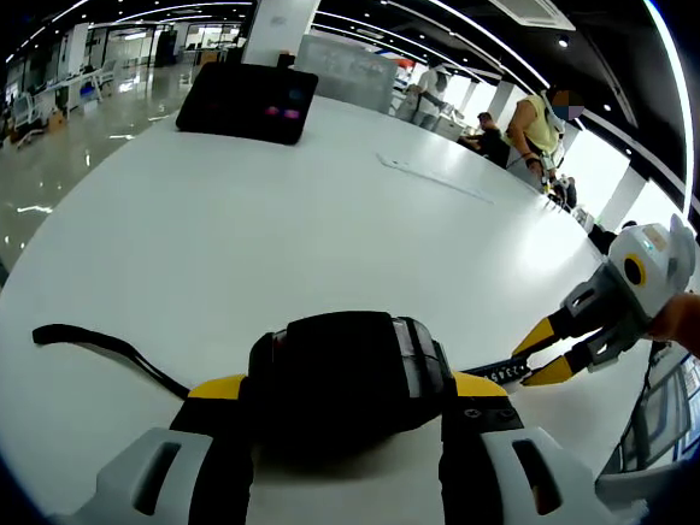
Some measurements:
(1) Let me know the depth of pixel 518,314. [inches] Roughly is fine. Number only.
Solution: 10
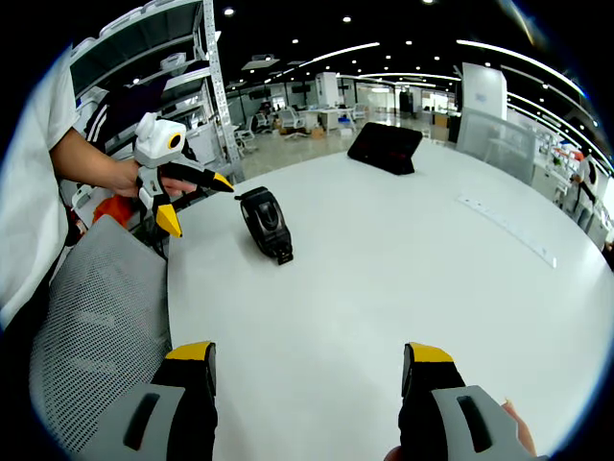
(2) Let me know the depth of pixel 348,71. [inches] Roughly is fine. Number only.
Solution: 164
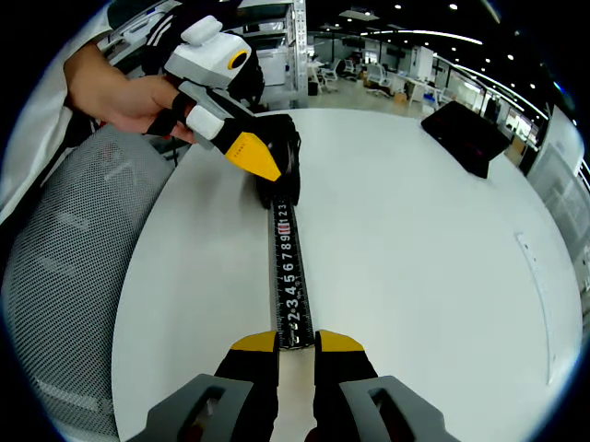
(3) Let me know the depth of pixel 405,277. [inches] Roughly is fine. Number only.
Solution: 6
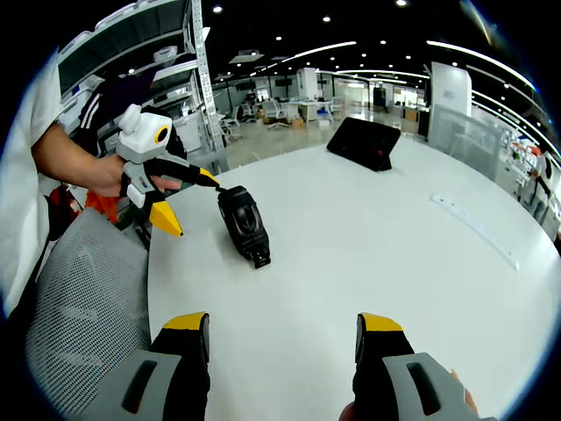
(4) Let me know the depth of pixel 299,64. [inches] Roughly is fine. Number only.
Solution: 165
